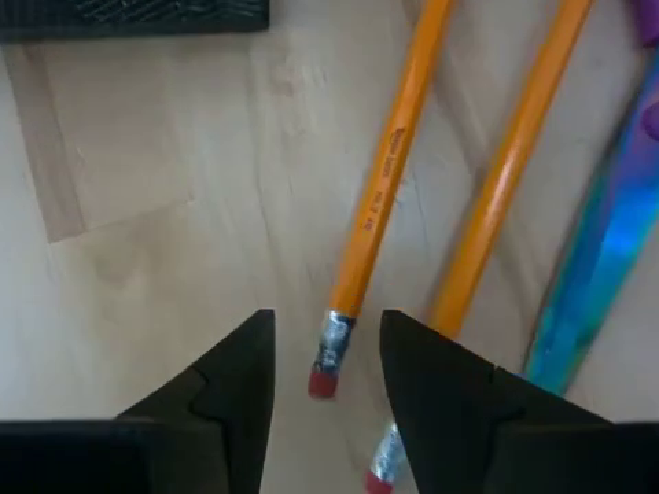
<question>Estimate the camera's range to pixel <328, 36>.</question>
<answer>12.9cm</answer>
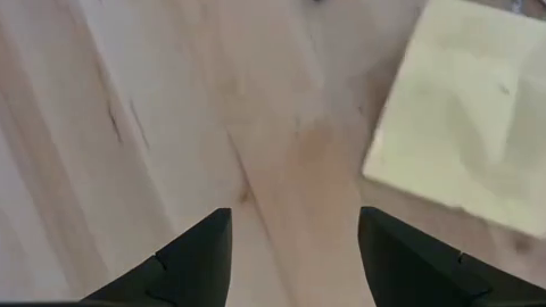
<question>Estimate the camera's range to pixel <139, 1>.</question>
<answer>18.3cm</answer>
